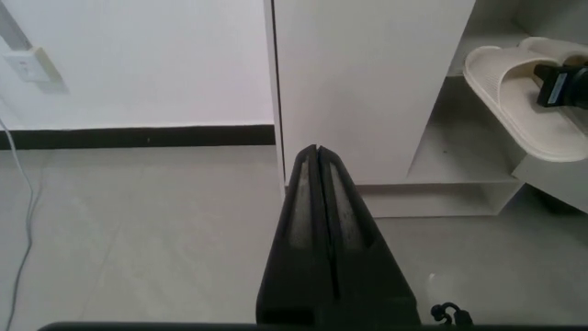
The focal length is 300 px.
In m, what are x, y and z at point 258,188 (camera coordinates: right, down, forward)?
(-0.067, 0.038, 0.623)

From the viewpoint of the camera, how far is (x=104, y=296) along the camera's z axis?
1.654 feet

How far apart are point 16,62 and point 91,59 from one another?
0.411 ft

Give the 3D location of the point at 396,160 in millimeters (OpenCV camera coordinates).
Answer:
(162, -15, 453)

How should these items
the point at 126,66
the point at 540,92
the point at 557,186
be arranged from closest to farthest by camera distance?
1. the point at 540,92
2. the point at 557,186
3. the point at 126,66

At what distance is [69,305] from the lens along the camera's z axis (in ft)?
1.634

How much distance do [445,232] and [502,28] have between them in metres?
0.368

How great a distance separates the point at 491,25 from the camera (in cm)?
48.7

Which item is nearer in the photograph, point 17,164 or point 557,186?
point 557,186

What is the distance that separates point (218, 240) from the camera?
558mm

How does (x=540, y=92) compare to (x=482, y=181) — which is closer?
(x=540, y=92)

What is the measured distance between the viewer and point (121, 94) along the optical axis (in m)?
0.604

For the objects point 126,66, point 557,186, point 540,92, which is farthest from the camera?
point 126,66

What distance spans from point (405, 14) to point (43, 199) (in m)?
0.749

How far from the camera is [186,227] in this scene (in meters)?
0.576

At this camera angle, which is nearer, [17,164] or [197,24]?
[197,24]

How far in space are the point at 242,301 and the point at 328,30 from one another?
0.423 m

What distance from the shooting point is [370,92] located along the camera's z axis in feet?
1.186

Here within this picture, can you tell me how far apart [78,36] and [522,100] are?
26.50 inches

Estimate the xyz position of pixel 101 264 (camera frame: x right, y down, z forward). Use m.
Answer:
(-0.342, 0.171, 0.537)

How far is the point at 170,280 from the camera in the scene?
1.691ft

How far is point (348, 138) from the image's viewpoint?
41.5 centimetres

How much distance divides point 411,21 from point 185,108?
0.477 metres
